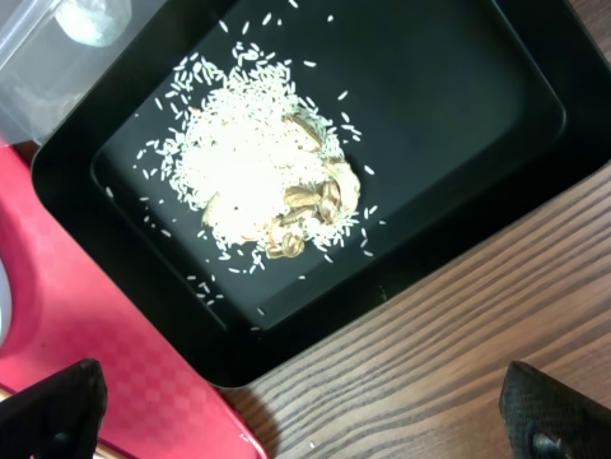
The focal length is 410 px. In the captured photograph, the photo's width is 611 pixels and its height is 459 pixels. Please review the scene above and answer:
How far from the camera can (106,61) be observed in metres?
0.237

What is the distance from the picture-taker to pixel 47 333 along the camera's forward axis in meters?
0.326

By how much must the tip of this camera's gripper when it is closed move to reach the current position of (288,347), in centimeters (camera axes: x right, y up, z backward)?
(-1.0, -3.9, -16.5)

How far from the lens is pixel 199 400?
321 millimetres

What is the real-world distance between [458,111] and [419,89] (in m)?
0.025

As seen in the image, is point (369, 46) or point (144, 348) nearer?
point (369, 46)

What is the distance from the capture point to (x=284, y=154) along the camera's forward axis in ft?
0.793

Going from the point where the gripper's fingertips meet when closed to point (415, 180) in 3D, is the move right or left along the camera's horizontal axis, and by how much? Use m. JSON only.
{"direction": "right", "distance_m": 0.065}

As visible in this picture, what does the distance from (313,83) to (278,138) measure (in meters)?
0.036

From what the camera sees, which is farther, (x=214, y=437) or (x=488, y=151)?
(x=214, y=437)

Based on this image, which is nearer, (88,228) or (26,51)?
(26,51)

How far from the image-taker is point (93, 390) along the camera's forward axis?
0.090m

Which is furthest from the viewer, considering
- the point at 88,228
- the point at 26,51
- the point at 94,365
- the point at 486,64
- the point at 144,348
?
the point at 144,348

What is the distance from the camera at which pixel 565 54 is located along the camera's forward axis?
0.188 m

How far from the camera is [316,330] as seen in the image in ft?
0.822

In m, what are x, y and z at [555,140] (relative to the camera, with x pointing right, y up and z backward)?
(0.134, 0.047, -0.220)

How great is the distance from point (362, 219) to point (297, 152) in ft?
0.186

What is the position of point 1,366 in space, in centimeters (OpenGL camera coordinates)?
(-25.9, -11.7, -34.7)

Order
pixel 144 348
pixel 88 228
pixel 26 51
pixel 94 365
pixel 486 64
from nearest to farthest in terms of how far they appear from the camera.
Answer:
pixel 94 365 → pixel 26 51 → pixel 486 64 → pixel 88 228 → pixel 144 348

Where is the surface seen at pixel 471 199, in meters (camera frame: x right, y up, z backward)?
(0.095, 0.017, -0.237)

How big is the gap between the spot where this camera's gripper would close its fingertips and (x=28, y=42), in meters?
0.162

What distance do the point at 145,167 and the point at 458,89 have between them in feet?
0.635

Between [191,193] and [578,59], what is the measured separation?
0.218 m

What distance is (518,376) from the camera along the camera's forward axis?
88 mm

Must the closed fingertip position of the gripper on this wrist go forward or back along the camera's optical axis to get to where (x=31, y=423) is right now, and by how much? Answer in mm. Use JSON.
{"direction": "back", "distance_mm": 25}

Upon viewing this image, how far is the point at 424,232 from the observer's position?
248 millimetres

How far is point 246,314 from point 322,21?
0.191 meters
